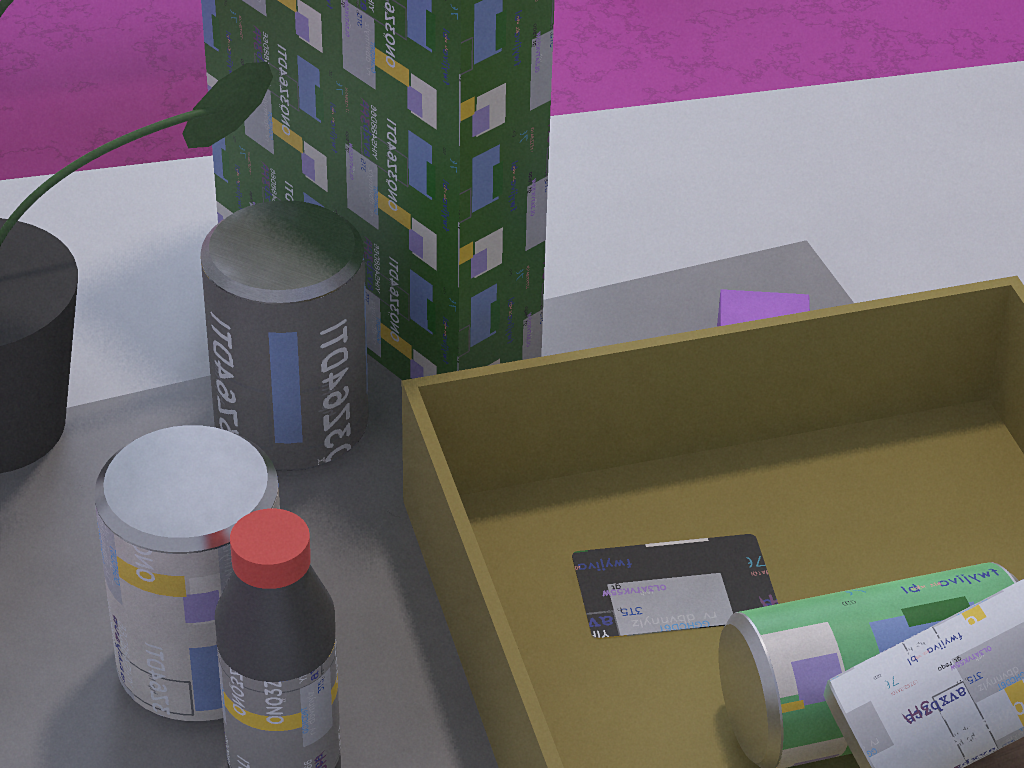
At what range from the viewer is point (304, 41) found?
3.665ft

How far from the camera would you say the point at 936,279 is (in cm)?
126.0

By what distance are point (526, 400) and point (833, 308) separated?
0.495ft

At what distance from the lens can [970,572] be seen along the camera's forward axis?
3.302 ft

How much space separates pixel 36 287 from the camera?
109.9cm

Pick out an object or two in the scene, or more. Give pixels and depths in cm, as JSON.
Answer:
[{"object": "can", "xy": [175, 558], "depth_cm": 95.2}]

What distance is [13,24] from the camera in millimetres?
2625

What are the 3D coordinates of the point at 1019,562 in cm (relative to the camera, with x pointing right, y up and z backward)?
(23.1, -8.1, -110.0)

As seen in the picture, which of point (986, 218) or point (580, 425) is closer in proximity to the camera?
point (580, 425)

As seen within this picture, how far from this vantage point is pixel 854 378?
114.8 centimetres

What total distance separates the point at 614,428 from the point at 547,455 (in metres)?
0.034

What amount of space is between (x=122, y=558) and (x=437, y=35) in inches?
10.27

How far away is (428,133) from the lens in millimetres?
1072

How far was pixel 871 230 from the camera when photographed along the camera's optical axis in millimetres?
1291

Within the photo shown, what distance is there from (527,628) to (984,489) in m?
0.235

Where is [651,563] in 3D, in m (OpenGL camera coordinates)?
(0.063, -0.081, -1.093)

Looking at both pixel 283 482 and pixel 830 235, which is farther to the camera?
pixel 830 235

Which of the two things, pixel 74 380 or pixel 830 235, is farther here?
pixel 830 235
